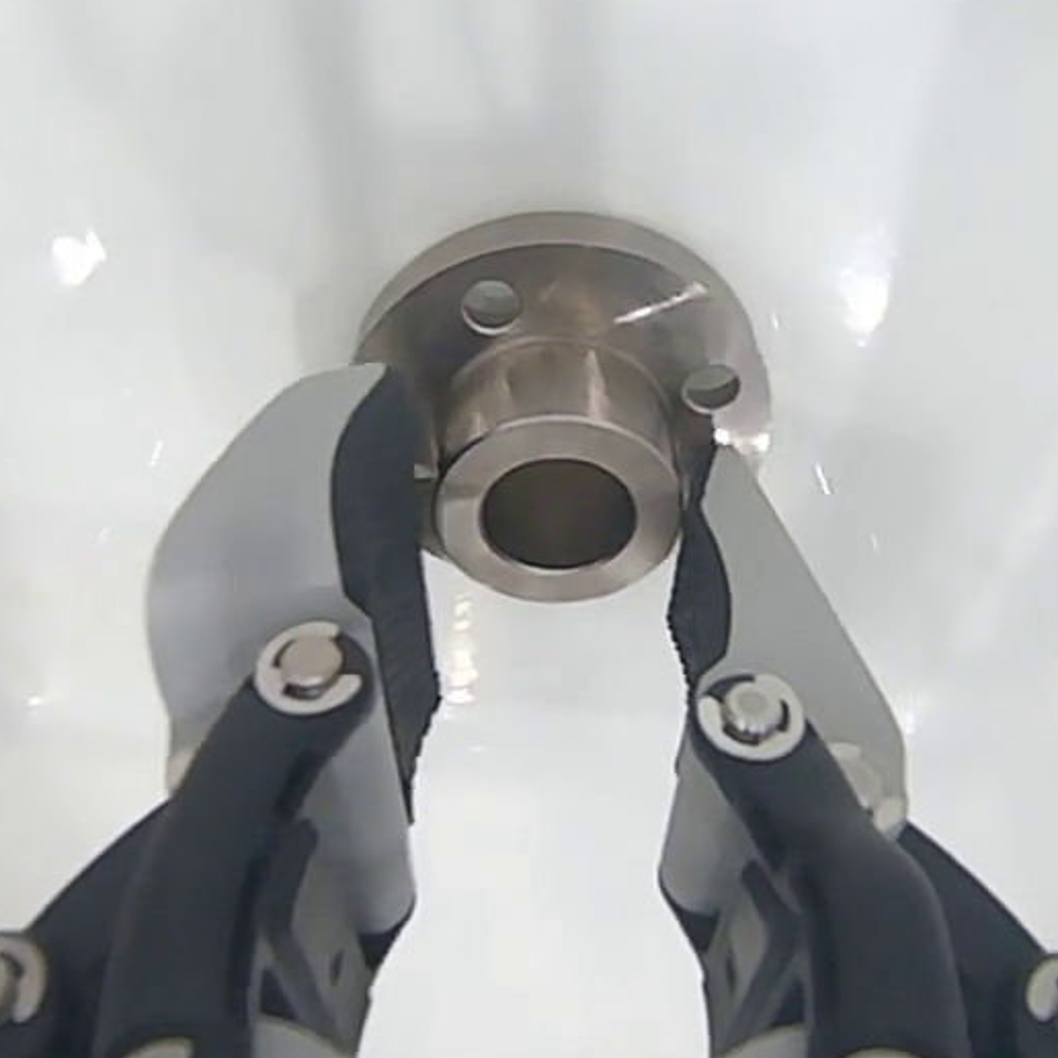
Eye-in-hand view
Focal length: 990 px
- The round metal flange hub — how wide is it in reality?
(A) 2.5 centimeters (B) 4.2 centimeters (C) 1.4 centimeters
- B
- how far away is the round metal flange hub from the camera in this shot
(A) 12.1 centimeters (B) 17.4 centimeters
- A
